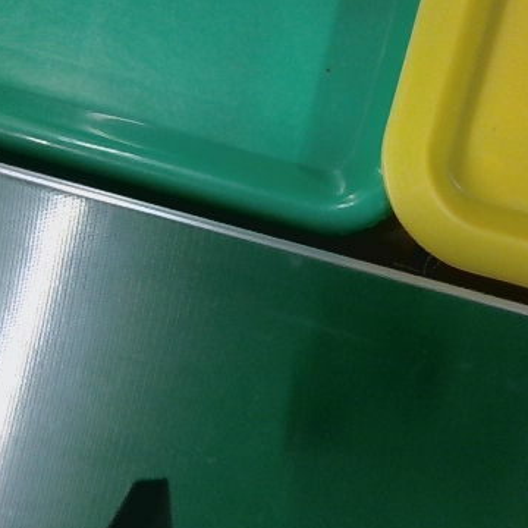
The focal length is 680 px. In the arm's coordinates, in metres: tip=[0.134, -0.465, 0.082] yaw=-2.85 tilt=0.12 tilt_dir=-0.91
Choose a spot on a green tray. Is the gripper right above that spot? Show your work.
Green tray: pixel (197, 46)
Where the gripper would land: (371, 466)
Offset right in the image ≈ -0.058 m
Offset up in the image ≈ 0.130 m
Image right, in the arm's axes = (cos(yaw), sin(yaw)) = (cos(-2.85), sin(-2.85)) = (-0.958, -0.287)
Image up, in the arm's axes = (-sin(yaw), cos(yaw)) = (0.287, -0.958)
Move = offset right × image right + offset up × image up = -0.058 × (-0.958, -0.287) + 0.130 × (0.287, -0.958) = (0.093, -0.108) m
Goal = tip + move = (0.134, -0.465) + (0.093, -0.108) = (0.227, -0.573) m
Length of the move = √(0.093² + (-0.108)²) = 0.143 m
Lined up (within 0.02 m)? 0.143 ≥ 0.02, so no
